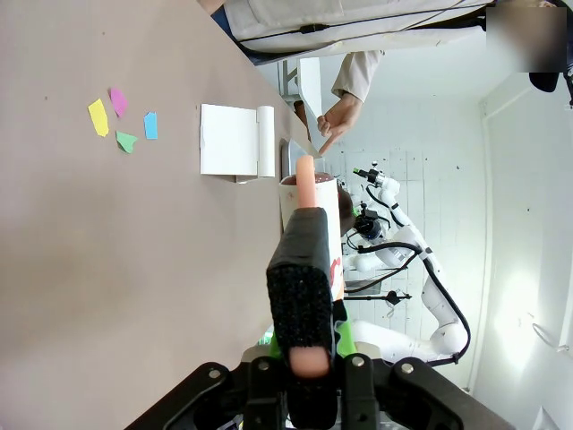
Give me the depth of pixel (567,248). 203 cm.
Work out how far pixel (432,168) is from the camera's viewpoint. Close to 398 cm.
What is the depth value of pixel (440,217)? Looks like 396 cm.
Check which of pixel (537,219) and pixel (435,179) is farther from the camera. Pixel (435,179) is more distant.
